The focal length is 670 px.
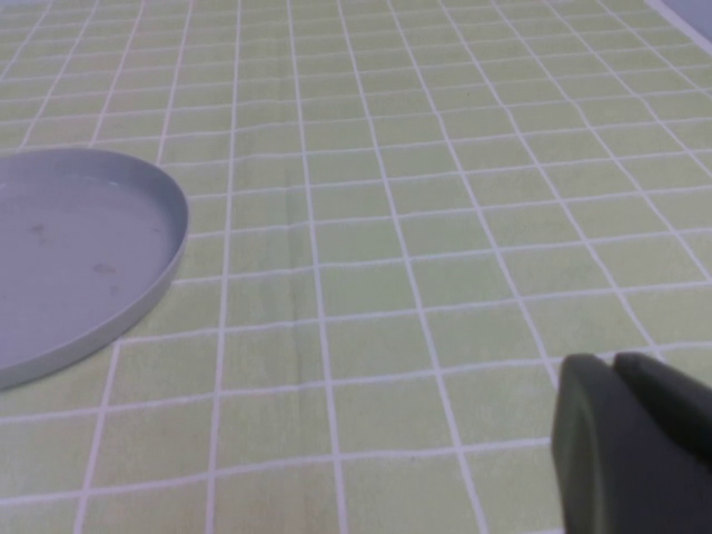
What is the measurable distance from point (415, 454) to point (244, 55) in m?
0.441

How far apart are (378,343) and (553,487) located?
4.07 inches

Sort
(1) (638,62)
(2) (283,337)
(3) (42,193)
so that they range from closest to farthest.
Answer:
(2) (283,337)
(3) (42,193)
(1) (638,62)

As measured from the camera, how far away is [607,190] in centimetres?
42.1

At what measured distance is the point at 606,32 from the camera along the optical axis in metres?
0.610

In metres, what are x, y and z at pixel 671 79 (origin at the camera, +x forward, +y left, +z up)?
(0.536, -0.250, 0.159)

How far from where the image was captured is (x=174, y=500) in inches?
10.53

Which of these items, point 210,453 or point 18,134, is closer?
point 210,453

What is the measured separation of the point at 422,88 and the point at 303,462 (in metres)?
0.355

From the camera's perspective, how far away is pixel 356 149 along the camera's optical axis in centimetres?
47.0

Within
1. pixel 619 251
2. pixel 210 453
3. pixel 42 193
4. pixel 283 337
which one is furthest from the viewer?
pixel 42 193

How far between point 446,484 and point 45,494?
0.160m

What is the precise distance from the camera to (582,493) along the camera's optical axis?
0.104 meters

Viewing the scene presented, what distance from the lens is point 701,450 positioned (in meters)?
0.085

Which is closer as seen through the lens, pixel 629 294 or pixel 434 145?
pixel 629 294

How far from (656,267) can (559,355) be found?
9.1cm

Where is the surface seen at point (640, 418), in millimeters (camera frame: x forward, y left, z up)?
(91, -38, -18)

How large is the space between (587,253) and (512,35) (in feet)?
1.033

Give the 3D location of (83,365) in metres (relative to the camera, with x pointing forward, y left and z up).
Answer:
(0.322, 0.128, -0.040)

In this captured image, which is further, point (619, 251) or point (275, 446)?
point (619, 251)

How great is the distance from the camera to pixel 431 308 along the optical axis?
1.132 feet

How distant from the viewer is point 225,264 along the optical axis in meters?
0.377

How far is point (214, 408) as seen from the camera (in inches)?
11.83
